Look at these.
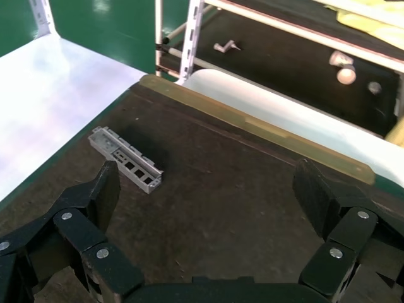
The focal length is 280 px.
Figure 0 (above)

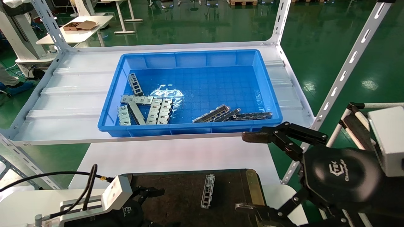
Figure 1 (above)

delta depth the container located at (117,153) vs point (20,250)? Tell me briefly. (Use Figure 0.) By about 31.6 centimeters.
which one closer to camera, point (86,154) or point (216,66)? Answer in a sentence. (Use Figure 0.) The nearer one is point (86,154).
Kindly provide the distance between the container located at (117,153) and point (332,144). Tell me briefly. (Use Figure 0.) Approximately 41.2 centimeters.
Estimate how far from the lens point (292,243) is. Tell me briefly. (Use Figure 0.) Roughly 36.0 centimeters from the viewpoint.
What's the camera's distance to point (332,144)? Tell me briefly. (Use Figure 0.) Somewhere near 55.4 centimeters.
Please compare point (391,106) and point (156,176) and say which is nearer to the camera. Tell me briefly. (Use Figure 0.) Should be point (156,176).
